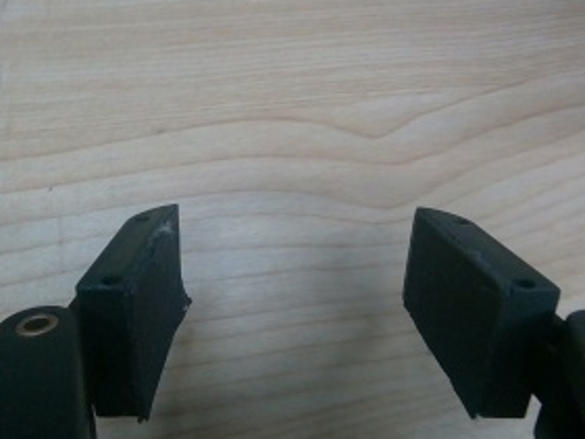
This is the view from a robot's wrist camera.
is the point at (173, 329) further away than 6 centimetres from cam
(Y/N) Y
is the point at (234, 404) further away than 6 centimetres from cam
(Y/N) Y
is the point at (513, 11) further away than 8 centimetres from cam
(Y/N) Y
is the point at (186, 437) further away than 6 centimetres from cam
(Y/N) Y
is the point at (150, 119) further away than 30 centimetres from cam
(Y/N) N
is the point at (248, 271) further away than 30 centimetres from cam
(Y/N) N
